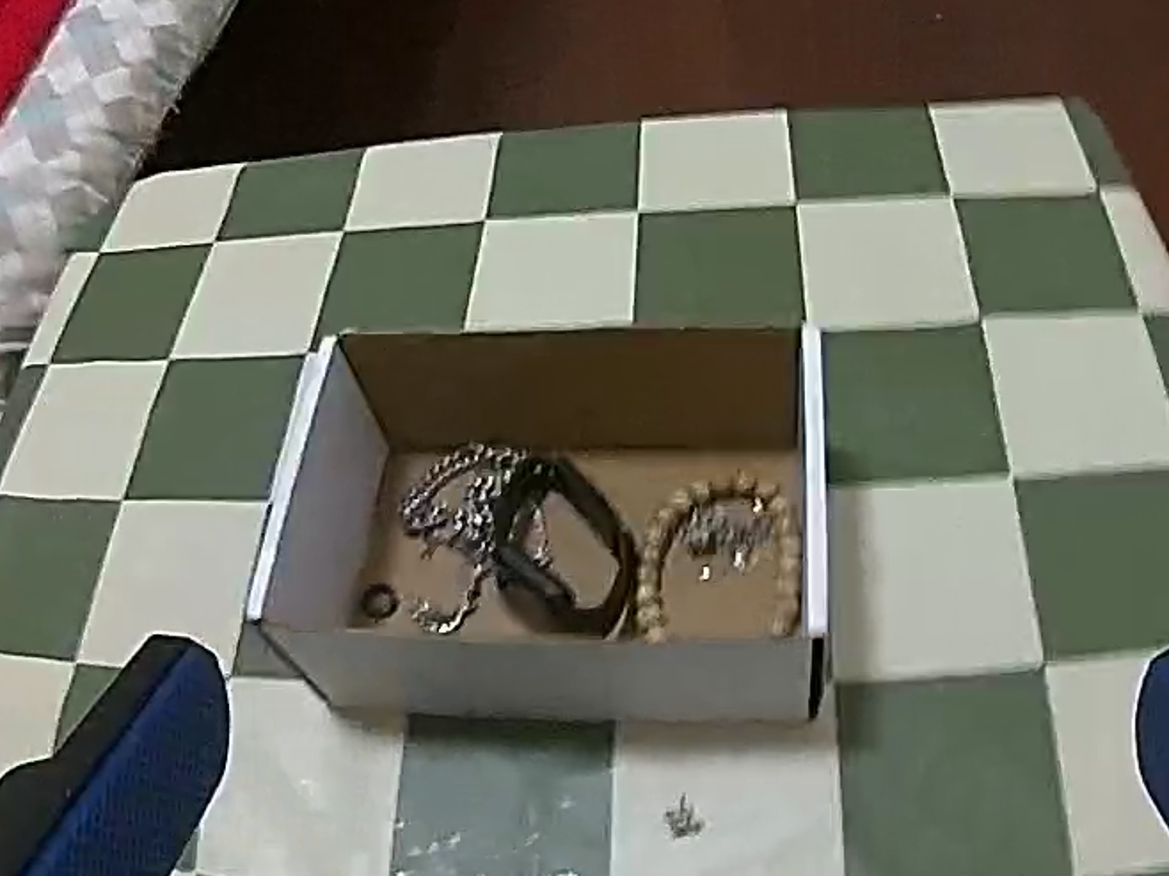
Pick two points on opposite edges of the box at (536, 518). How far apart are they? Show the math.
Actual span ≈ 13.3 cm
Edges: (536, 334), (536, 716)
Span in the image = 716 - 334 = 382 px
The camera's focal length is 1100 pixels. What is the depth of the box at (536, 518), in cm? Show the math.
Depth = focal length * actual span / span in the image = 1100 * 13.3 / 382 = 38.3 cm
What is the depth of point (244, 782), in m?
0.343
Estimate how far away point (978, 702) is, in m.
0.345
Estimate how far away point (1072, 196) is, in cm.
49.7
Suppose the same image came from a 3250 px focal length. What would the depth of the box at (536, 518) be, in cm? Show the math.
Depth = focal length * actual span / span in the image = 3250 * 13.3 / 382 = 113.2 cm
